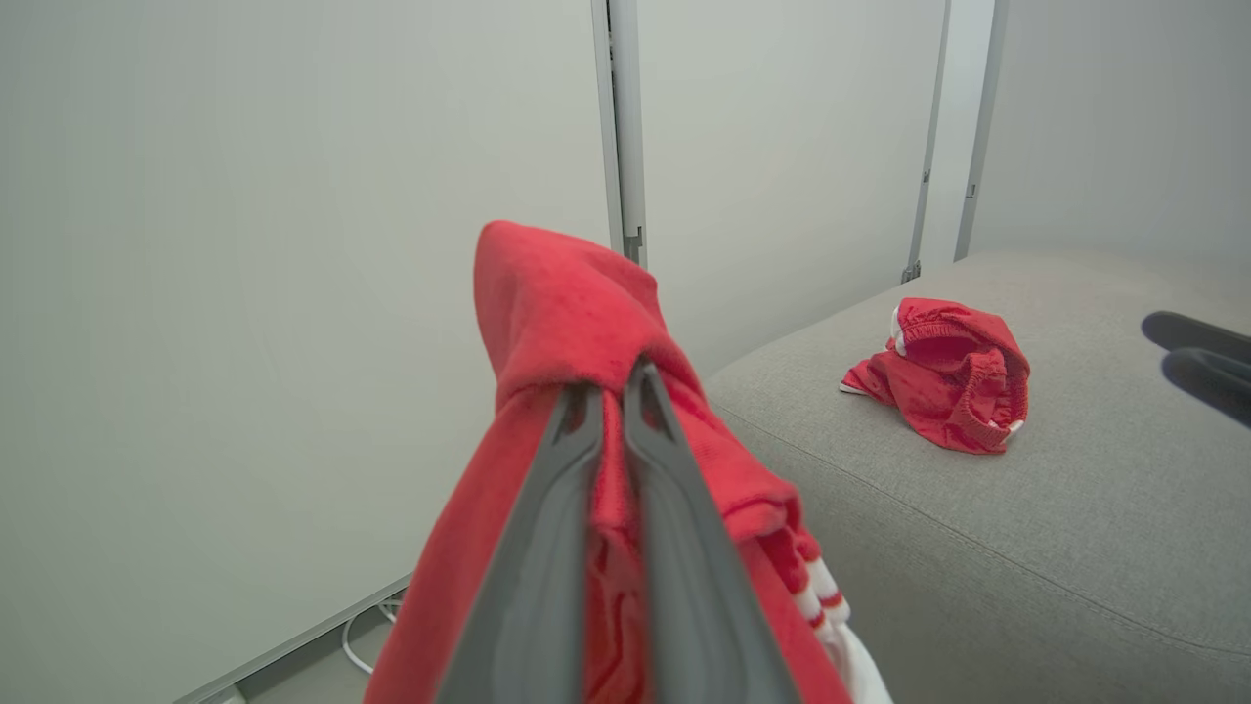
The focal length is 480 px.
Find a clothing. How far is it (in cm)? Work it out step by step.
Position in the image: (949, 373)
Edges: (916, 430), (983, 313)
Apparent size = √((983 − 916)² + (430 − 313)²) = 135 px
Physical size ≈ 12.4 cm
Depth = focal length × physical size / apparent size = 480 × 12.4 / 135 = 44.1 cm
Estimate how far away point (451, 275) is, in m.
0.631
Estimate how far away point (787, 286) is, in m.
1.127
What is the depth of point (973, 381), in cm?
41.1
